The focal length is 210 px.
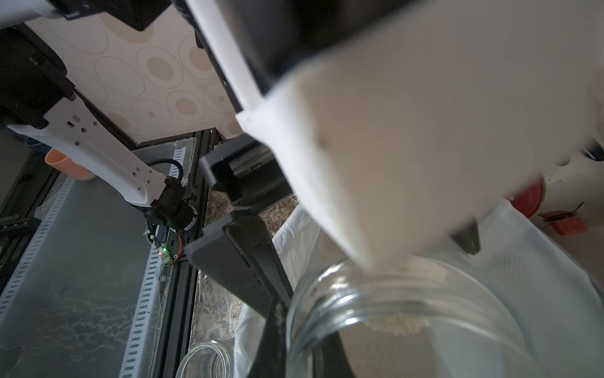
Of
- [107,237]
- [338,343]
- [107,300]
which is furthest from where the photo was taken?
[107,237]

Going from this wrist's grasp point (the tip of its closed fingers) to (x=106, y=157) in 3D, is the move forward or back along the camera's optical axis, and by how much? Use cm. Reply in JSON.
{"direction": "forward", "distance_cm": 22.5}

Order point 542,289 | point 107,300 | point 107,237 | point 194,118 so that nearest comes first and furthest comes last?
point 542,289, point 107,300, point 107,237, point 194,118

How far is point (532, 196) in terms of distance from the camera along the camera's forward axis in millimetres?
294

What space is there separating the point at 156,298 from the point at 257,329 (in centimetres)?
42.4

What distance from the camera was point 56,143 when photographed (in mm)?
274

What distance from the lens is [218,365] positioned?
388 millimetres

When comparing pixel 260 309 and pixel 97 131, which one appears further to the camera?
pixel 97 131

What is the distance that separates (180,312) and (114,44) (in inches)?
23.15

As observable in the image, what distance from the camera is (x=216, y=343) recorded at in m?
0.401

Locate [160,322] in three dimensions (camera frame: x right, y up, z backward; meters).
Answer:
(-0.291, -0.258, -0.436)

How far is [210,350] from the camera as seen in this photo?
40.3 cm

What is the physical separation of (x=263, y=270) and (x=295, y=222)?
0.362 ft

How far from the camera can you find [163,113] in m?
0.651

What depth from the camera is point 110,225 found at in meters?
0.574

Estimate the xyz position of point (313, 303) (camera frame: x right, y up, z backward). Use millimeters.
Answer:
(5, -42, -82)

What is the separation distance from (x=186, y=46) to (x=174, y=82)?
10.7cm

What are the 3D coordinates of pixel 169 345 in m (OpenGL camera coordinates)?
(-0.260, -0.290, -0.416)

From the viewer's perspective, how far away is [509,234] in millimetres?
179

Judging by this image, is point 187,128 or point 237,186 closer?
point 237,186

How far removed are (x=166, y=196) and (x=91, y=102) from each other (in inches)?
17.01

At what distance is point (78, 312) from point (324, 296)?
2.212ft

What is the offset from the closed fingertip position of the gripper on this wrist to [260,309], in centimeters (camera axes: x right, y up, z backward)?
(-1.9, -0.2, -0.3)

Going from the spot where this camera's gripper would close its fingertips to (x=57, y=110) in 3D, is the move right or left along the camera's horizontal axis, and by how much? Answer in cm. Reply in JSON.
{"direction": "left", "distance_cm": 30.1}

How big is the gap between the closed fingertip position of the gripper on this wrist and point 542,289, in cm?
20.8

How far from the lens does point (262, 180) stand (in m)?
0.107

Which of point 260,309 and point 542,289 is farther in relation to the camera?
point 542,289
